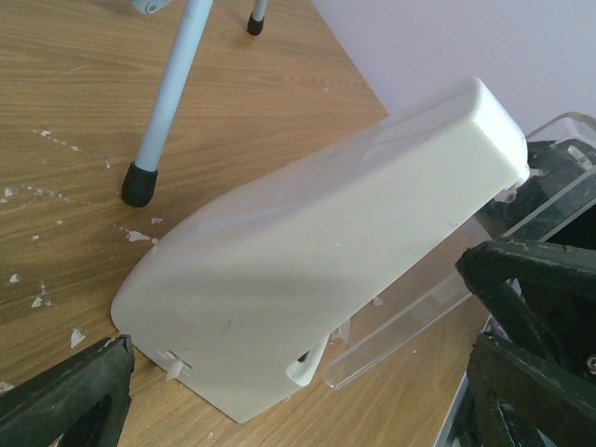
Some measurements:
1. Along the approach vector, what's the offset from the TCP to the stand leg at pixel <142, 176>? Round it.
Roughly 0.15 metres.
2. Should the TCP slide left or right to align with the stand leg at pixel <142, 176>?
left
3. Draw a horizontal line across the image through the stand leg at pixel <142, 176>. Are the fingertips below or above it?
Below.
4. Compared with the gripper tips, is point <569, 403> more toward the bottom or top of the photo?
Bottom.
